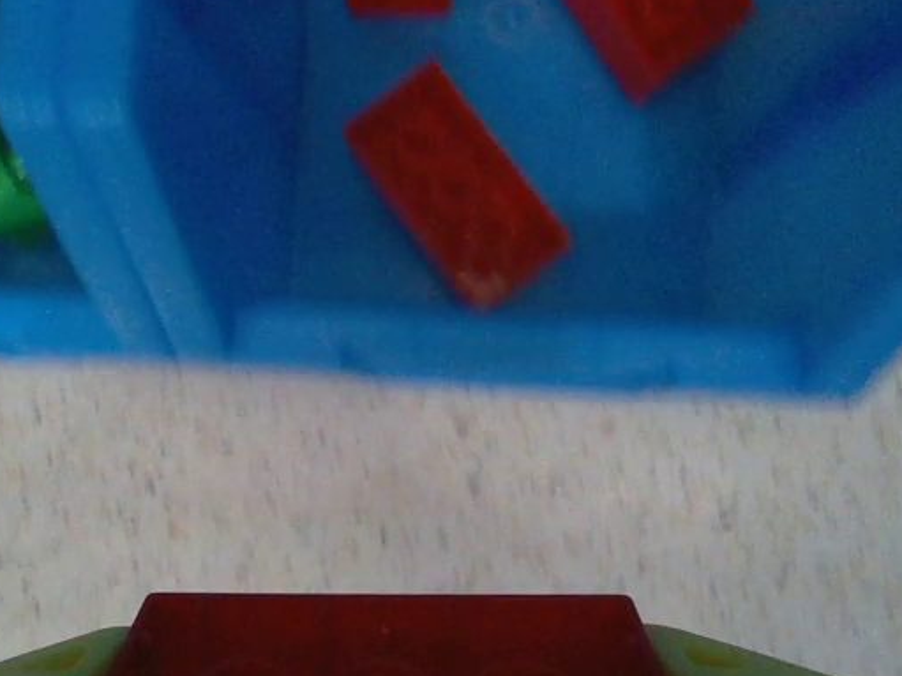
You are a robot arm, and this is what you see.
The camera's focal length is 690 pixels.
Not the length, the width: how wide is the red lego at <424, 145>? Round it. Roughly 3 centimeters.
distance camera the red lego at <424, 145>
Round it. Roughly 19 centimeters.
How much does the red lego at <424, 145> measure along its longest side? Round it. Approximately 6 centimeters.
